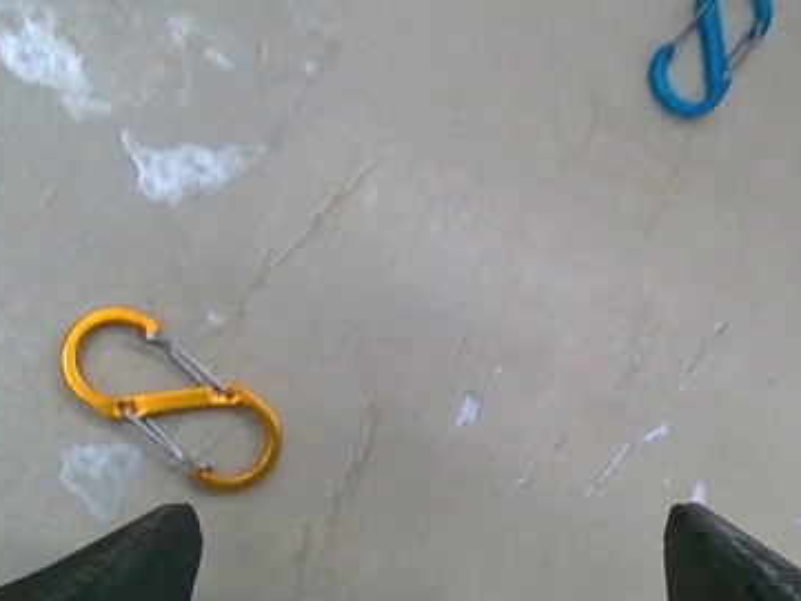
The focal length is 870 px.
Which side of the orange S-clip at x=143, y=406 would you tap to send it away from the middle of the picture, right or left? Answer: right
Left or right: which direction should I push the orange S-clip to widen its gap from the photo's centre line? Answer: left
